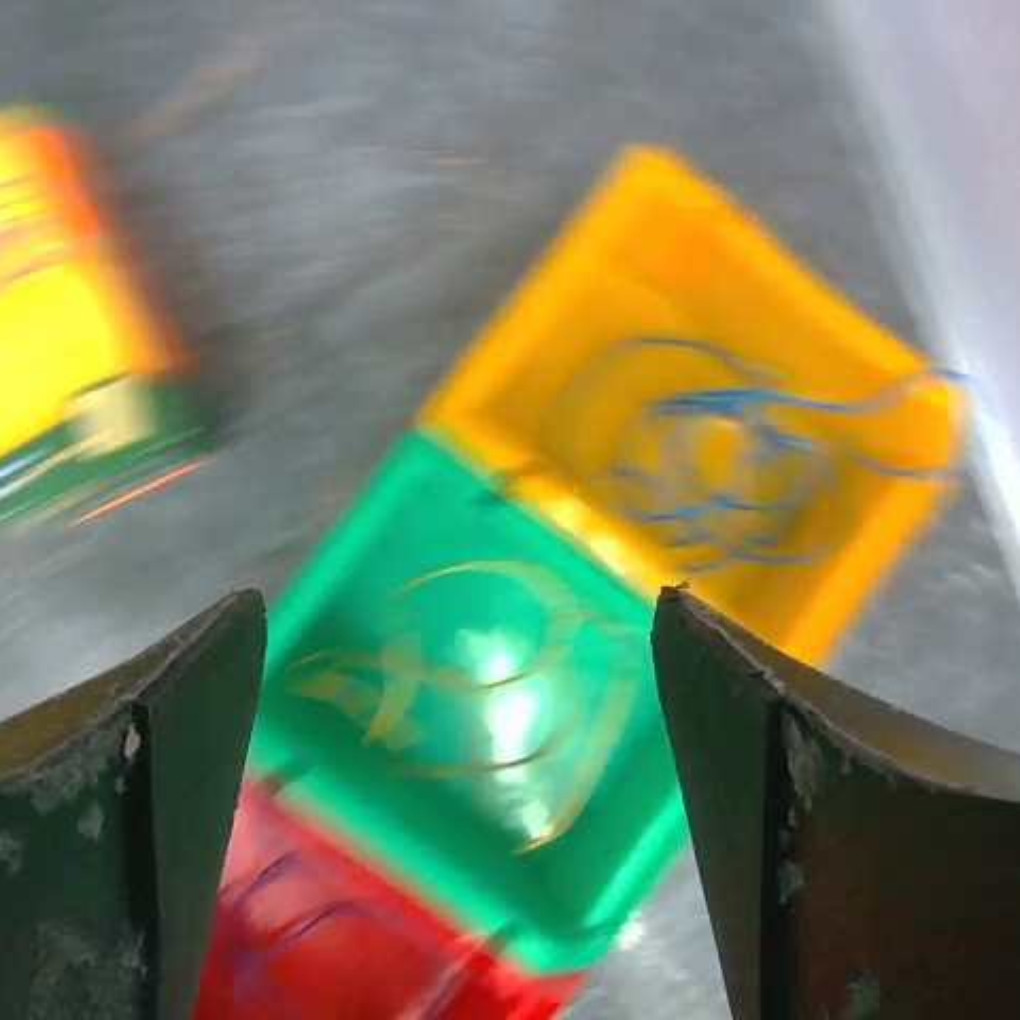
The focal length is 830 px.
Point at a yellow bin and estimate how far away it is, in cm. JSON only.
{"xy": [664, 298], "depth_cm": 33.8}
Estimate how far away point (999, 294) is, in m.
0.376
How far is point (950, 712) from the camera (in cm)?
36.3
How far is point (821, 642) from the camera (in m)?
0.312
